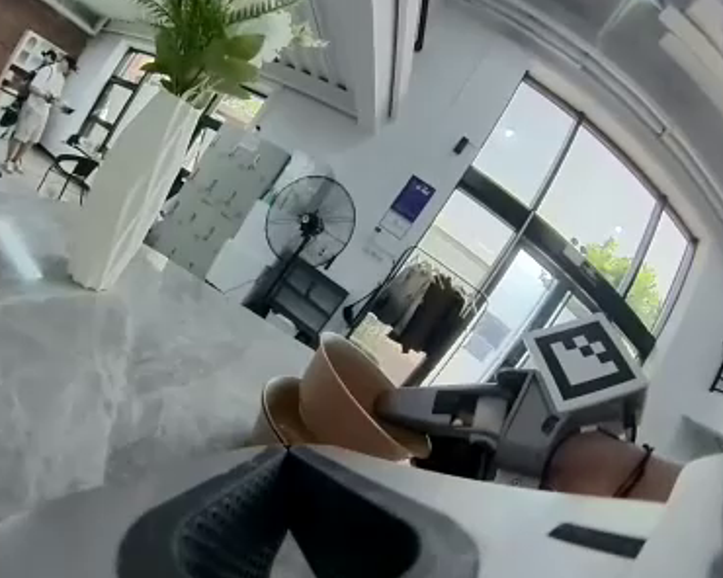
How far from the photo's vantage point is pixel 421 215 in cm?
325.9

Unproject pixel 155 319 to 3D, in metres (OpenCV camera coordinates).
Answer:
(-0.223, 0.032, 0.270)

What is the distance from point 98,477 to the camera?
0.10 m

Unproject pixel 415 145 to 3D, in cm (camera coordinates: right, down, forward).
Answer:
(64.8, -160.1, 324.8)

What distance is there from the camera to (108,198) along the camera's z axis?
0.645 feet

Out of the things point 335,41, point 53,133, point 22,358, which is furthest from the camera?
point 53,133

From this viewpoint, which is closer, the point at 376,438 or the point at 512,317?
the point at 376,438

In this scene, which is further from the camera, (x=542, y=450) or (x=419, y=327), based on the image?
(x=419, y=327)

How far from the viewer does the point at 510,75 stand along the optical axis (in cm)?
329.3

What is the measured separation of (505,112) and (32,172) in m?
6.25

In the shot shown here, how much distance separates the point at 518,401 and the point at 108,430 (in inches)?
10.24

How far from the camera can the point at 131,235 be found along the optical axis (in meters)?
0.23

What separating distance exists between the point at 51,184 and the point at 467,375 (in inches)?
228.12

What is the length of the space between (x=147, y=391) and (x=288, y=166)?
10.282 ft

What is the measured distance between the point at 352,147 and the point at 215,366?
3.39 metres

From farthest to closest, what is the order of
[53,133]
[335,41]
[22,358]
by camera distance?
[53,133], [335,41], [22,358]

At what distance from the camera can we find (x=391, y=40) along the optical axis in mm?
2017

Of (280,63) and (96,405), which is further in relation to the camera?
(280,63)

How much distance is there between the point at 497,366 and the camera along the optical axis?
3568 mm

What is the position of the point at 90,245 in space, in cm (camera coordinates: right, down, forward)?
(-24.8, -4.6, 20.2)

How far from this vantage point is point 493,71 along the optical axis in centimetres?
327.5

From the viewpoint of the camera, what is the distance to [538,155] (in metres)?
3.50

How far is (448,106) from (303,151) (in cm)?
177.6
